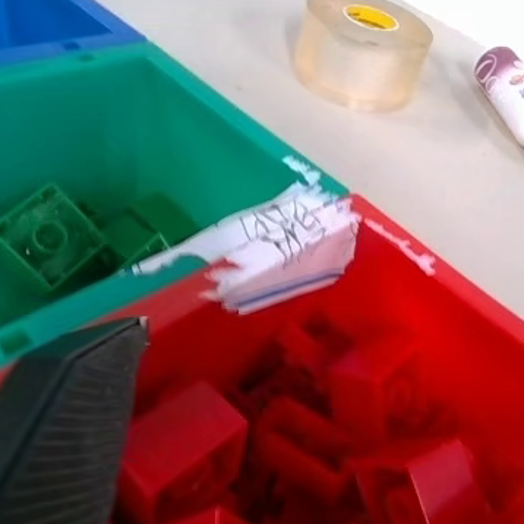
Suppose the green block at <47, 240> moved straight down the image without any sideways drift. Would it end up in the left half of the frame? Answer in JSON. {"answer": "yes"}
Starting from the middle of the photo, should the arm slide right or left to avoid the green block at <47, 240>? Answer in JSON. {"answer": "right"}
